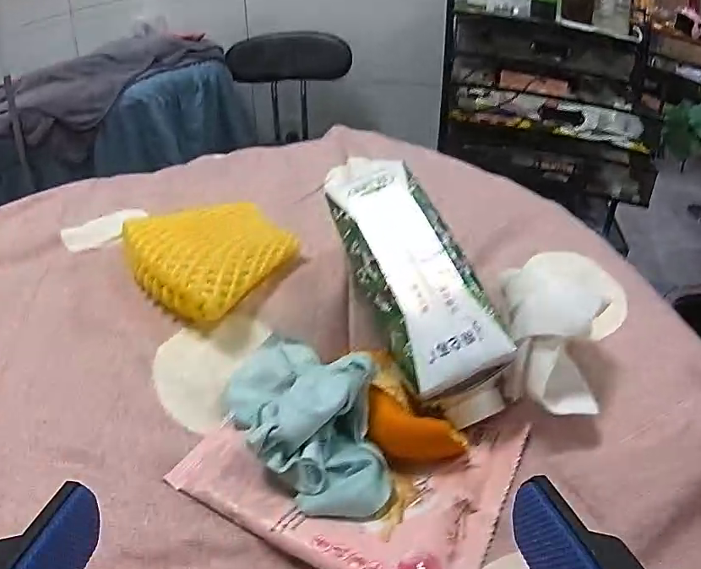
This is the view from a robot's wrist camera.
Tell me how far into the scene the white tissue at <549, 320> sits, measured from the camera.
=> 21.3 centimetres or so.
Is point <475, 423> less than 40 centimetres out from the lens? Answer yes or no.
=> yes
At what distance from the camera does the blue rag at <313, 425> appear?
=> Roughly 19.8 centimetres.
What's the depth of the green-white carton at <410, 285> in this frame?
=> Roughly 22.9 centimetres from the viewpoint.
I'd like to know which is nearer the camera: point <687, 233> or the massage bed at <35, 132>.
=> The nearer one is the massage bed at <35, 132>.
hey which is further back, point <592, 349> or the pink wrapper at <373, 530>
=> I think point <592, 349>.
